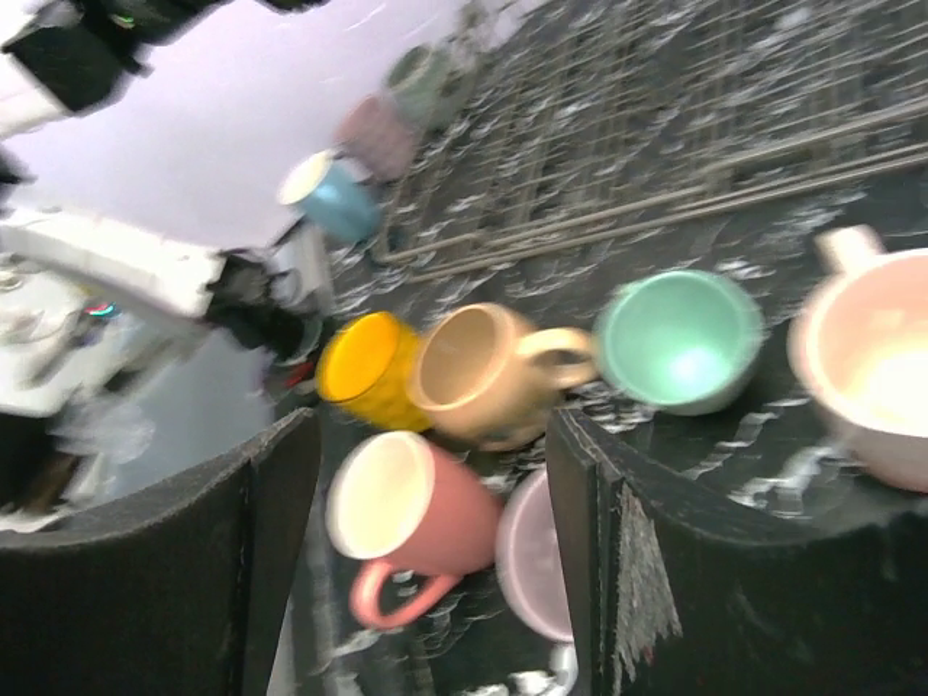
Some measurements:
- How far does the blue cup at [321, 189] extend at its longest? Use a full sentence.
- Physically, the blue cup at [321, 189] is about 12.2 cm in length.
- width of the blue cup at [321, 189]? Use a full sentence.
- Side to side, the width of the blue cup at [321, 189] is about 7.3 cm.
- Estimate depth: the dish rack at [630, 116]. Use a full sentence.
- The camera depth at the dish rack at [630, 116] is 54.7 cm.
